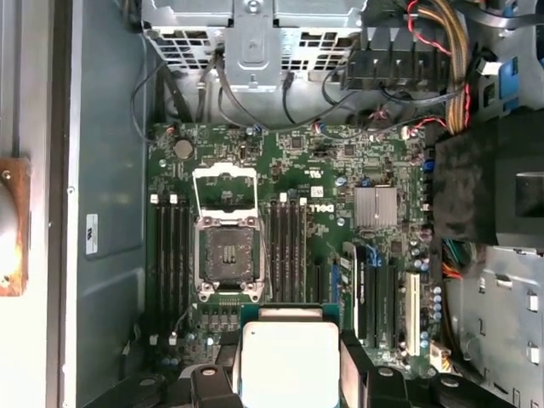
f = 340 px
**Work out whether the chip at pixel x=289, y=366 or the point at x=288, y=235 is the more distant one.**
the point at x=288, y=235

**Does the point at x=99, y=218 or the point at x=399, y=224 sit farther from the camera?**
the point at x=399, y=224

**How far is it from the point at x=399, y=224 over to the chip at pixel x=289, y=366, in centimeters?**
26.6 centimeters

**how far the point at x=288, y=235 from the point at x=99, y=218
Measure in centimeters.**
18.5 centimeters

